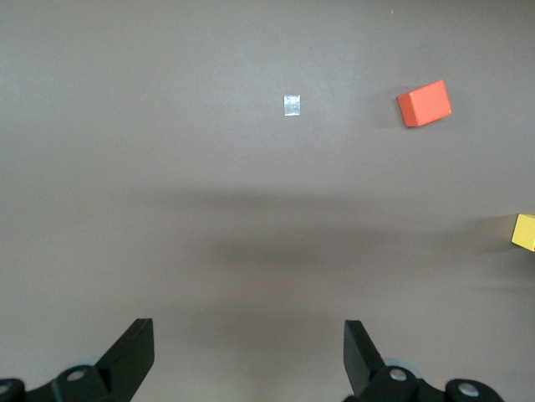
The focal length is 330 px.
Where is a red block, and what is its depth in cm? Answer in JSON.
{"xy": [424, 105], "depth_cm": 45.4}
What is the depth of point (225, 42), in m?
0.482
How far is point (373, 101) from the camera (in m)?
0.496
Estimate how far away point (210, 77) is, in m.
0.493
